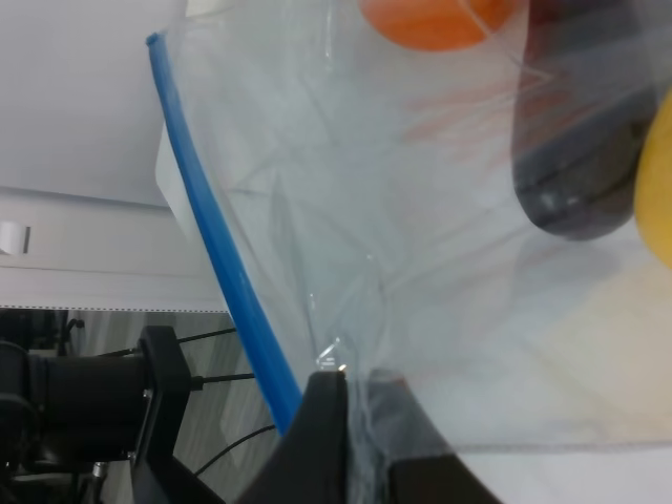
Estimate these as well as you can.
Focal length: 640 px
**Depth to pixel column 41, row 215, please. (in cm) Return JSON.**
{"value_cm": 135.9}

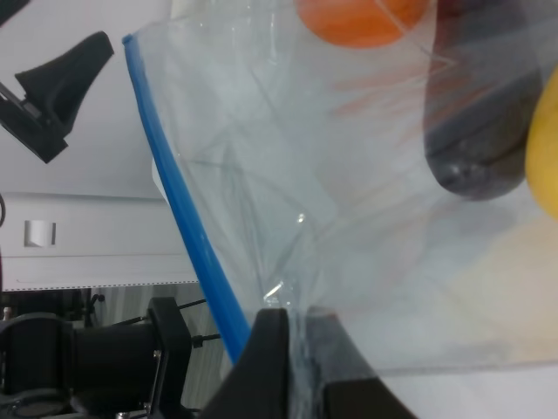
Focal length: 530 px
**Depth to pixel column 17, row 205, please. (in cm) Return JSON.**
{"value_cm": 133.5}

